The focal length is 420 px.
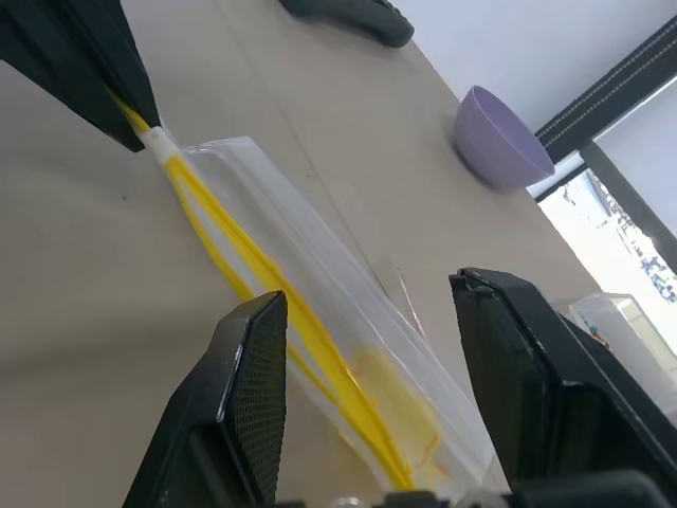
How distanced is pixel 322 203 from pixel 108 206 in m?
0.118

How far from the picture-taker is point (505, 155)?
41.1 centimetres

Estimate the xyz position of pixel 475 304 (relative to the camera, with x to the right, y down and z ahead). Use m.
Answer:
(0.028, 0.010, 0.083)

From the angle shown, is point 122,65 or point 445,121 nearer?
point 122,65

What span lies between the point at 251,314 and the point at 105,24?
0.288 ft

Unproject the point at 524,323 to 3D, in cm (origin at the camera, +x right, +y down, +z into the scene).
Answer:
(3.1, 1.1, 6.6)

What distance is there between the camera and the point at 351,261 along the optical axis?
8.71 inches

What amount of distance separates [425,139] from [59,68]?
357mm

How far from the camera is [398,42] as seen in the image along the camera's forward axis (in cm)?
51.0

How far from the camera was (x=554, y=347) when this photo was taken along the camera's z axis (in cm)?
6.2

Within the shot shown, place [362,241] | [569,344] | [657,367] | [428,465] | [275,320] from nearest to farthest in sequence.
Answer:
1. [569,344]
2. [275,320]
3. [428,465]
4. [362,241]
5. [657,367]

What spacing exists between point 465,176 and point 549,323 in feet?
1.259

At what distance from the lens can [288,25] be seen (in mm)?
351

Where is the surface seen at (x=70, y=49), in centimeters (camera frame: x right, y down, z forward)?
(-6.6, -5.1, 10.3)

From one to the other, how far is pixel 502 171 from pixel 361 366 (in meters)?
0.320

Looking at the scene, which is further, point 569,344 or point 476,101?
point 476,101

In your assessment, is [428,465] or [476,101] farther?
[476,101]

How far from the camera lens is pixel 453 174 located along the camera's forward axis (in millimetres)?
407

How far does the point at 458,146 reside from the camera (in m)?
0.451

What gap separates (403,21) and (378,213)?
35.0 cm

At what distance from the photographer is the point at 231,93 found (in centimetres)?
24.4

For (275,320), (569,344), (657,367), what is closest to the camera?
(569,344)

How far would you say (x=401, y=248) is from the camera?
26.5cm
